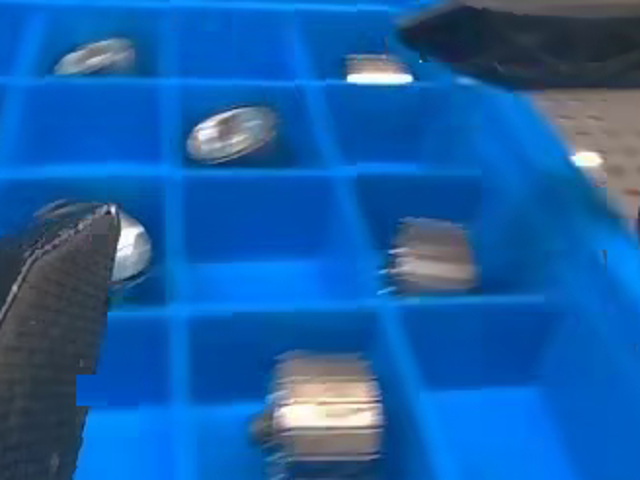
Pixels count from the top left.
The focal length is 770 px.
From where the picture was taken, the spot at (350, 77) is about 300 millimetres away.
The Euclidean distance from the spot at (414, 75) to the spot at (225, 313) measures 152 millimetres.
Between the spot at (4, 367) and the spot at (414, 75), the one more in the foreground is the spot at (4, 367).
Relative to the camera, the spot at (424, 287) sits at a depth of 219 millimetres.
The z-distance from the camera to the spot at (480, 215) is 252 millimetres.
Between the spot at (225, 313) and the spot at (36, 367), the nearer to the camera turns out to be the spot at (36, 367).
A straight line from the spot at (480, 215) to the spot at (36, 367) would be 194 millimetres long.
